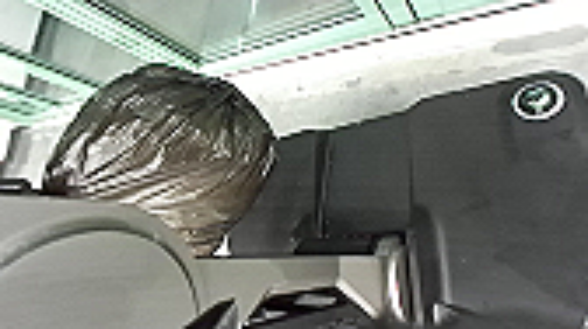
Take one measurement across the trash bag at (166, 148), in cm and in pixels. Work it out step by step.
True size: about 22.4 cm
Opposite edges: (79, 112), (260, 188)
Size in the image = sqrt((260 - 79)^2 + (188 - 112)^2) = 196 px
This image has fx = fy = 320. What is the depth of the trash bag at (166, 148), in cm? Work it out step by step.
Distance = focal length * true size / size in the image = 320 * 22.4 / 196 = 36.6 cm
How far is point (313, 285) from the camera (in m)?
0.302
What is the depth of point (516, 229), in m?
0.406
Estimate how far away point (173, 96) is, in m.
0.364
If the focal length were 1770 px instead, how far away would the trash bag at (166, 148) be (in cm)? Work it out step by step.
Distance = focal length * true size / size in the image = 1770 * 22.4 / 196 = 202.3 cm
